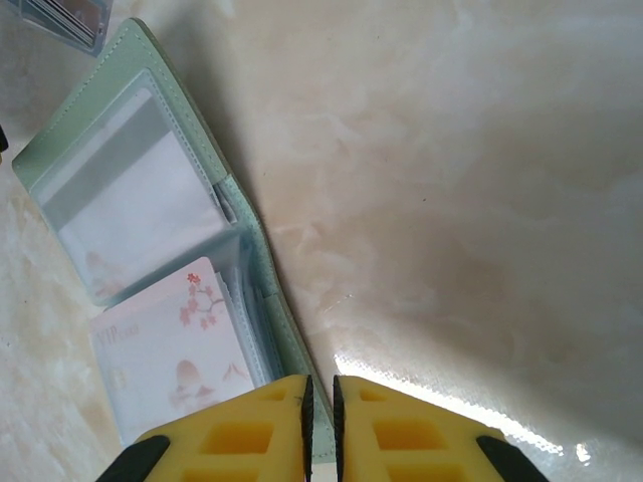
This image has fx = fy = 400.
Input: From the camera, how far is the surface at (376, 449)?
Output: 0.060 m
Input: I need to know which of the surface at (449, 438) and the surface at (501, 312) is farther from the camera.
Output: the surface at (501, 312)
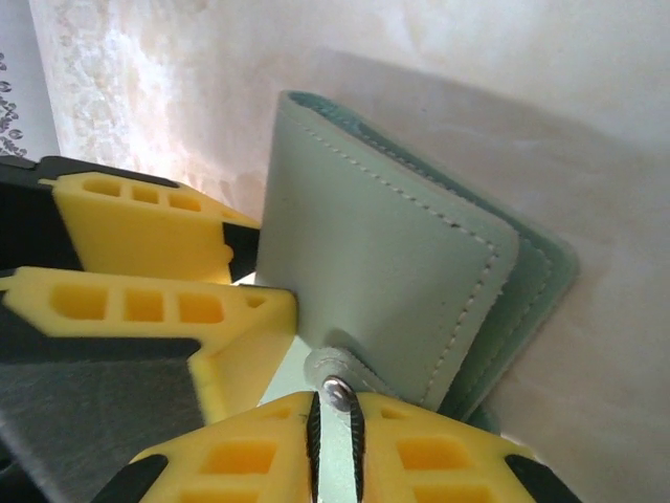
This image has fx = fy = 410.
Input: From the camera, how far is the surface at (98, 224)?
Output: 0.117 m
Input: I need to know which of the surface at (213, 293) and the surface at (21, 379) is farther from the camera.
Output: the surface at (213, 293)
